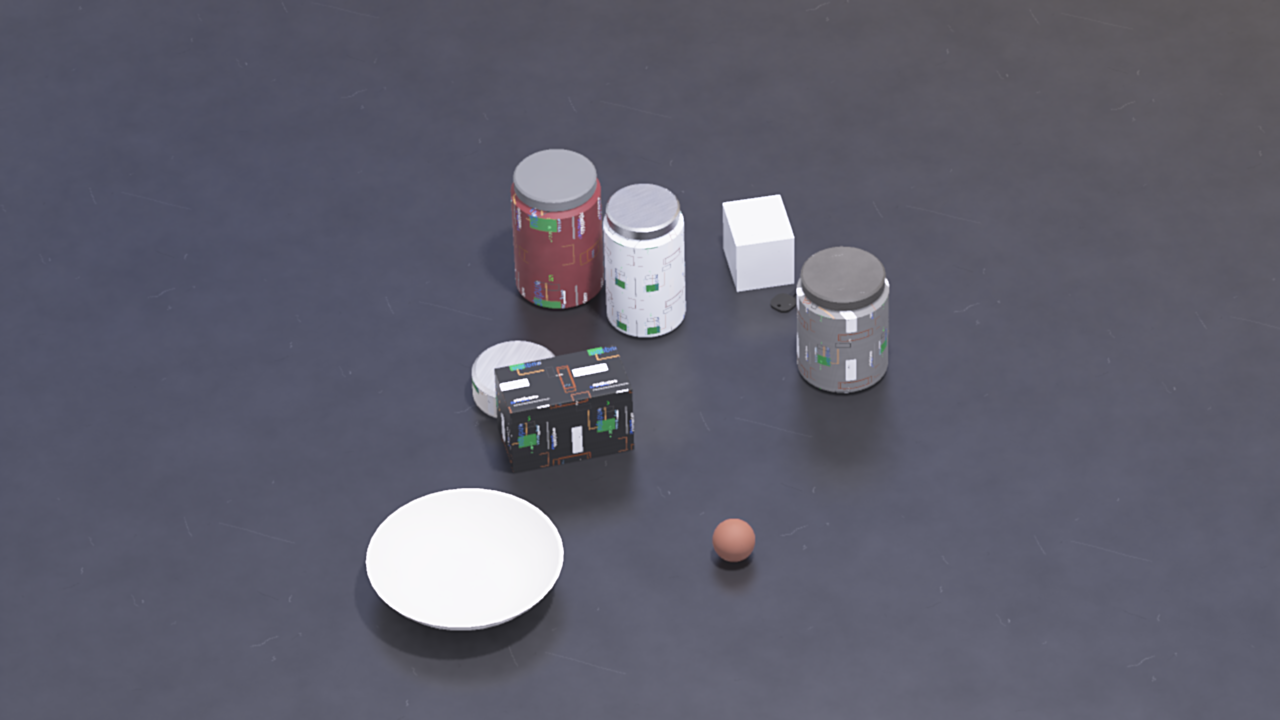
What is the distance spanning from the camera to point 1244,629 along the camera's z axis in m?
4.236

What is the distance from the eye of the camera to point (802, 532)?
171.07 inches

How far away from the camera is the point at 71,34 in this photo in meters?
4.938

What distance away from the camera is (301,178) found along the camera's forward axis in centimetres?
474.9

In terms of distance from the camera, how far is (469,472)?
441.7 centimetres

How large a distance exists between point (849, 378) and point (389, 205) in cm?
54.8

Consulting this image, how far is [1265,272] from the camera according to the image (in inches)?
181.22

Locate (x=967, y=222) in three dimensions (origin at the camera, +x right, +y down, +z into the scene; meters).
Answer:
(0.330, -0.139, 4.671)

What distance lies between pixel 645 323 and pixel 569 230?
4.66 inches

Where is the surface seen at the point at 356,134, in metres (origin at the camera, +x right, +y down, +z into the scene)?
(-0.294, -0.234, 4.800)

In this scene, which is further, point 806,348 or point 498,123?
point 498,123

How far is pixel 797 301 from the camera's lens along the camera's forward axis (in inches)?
175.33

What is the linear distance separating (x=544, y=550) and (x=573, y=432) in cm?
14.7

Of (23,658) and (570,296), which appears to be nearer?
(23,658)

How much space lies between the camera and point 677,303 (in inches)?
178.68

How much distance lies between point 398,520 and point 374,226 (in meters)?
0.467

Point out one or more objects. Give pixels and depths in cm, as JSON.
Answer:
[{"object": "bowl", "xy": [464, 559], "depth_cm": 432.4}, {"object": "ball", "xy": [733, 540], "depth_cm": 429.1}]

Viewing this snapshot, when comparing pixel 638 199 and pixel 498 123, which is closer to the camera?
pixel 638 199
